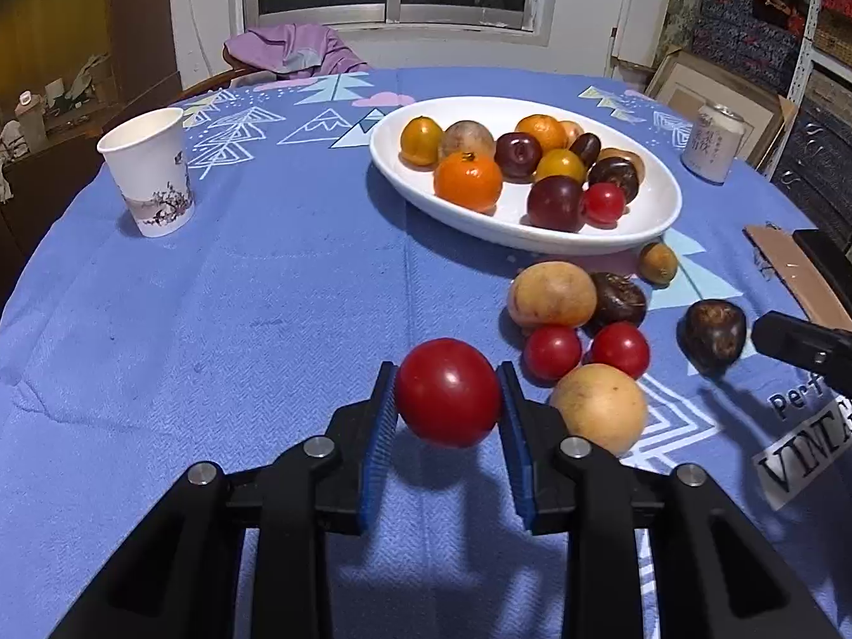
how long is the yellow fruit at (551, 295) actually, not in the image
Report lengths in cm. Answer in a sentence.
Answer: In real life, the yellow fruit at (551, 295) is about 4.3 centimeters long.
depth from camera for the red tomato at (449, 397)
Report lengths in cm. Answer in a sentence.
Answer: In camera coordinates, the red tomato at (449, 397) has a depth of 10.2 centimeters.
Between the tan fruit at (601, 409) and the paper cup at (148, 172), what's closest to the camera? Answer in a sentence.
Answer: In the comparison between the tan fruit at (601, 409) and the paper cup at (148, 172), the closer to the camera is the tan fruit.
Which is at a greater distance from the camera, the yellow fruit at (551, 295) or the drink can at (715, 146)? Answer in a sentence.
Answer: Depth comparison of the yellow fruit at (551, 295) and the drink can at (715, 146): the farther is the drink can.
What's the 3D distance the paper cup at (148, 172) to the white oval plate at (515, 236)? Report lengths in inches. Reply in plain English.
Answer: Straight-line distance, the paper cup at (148, 172) to the white oval plate at (515, 236): 9.9 inches.
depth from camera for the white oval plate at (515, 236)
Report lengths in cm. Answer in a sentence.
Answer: Measured from the camera, the white oval plate at (515, 236) is 21.4 centimeters away.
